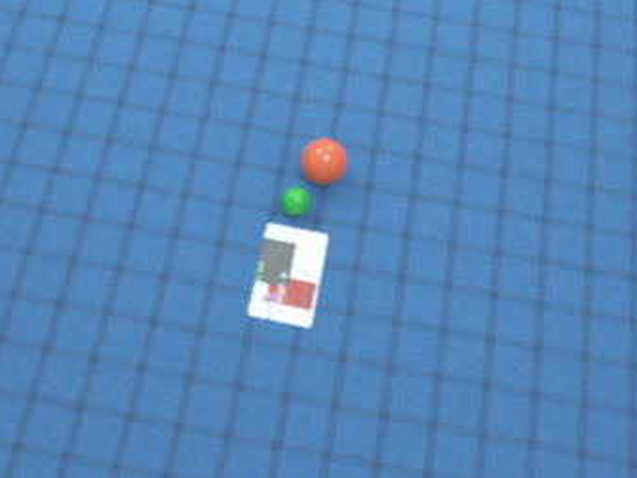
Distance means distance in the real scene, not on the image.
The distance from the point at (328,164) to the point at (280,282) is 111mm.
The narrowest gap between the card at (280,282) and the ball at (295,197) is 11mm.
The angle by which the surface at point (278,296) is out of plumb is 90°.
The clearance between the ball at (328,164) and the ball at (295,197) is 13mm.
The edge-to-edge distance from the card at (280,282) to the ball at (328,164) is 44mm.
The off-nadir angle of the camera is 23°.
